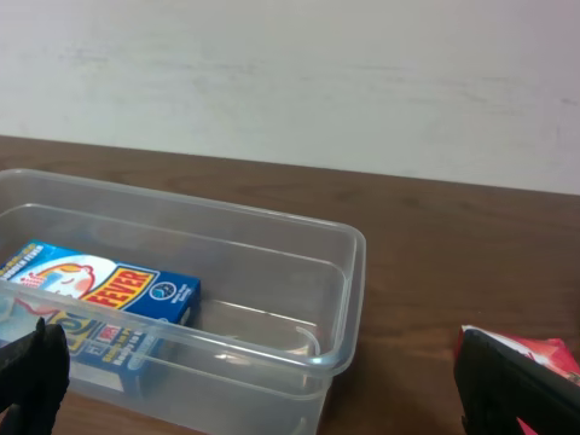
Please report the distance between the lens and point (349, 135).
58.4 cm, roughly.
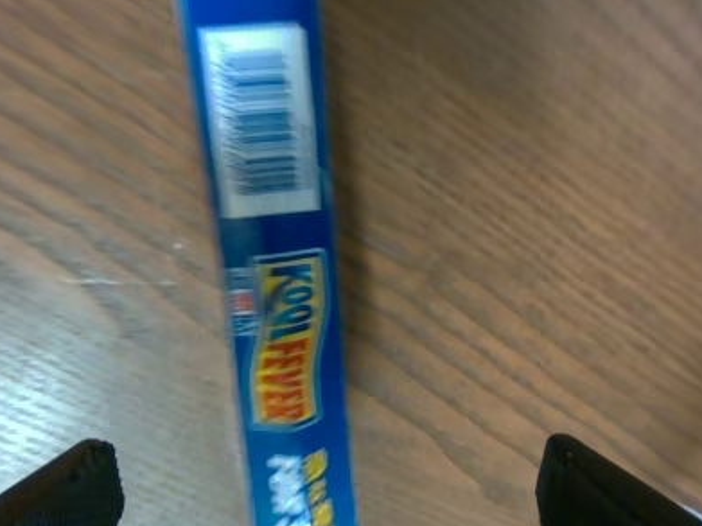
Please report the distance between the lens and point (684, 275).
26.4 cm, roughly.
